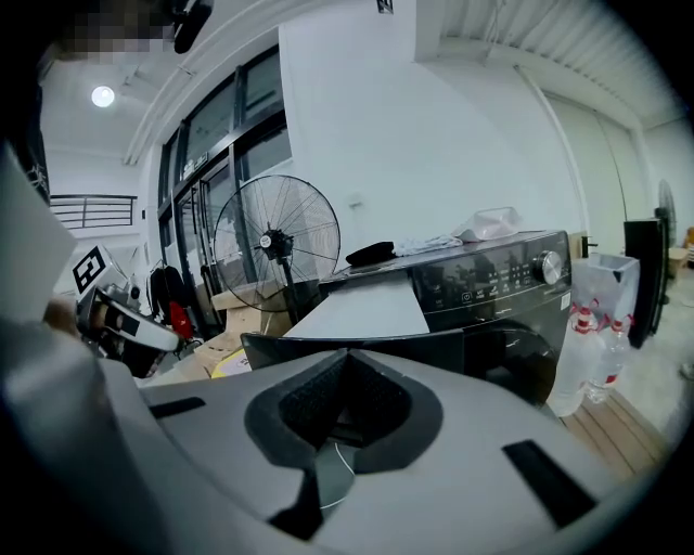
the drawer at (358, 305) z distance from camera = 9.8 inches
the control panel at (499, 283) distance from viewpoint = 9.4 inches
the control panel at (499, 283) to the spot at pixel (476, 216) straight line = 9.2 inches
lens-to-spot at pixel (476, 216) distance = 14.6 inches
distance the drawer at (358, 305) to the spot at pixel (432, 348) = 6.0 inches
